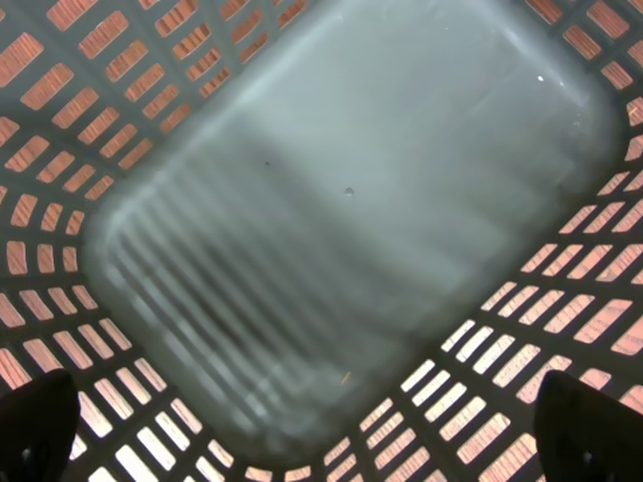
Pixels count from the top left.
Distance from camera: which is greater, pixel 139,388 or pixel 427,185? pixel 427,185
How do pixel 604,234 and pixel 324,143 compare, which is closer to the camera? pixel 604,234
Depth of pixel 338,256 from the viewer in cm? Leave out the unit. 30.1
What's the camera's distance to pixel 232,244 in cm? Leave out the unit. 29.9
Pixel 587,26 is less than 10 cm from camera, true? No
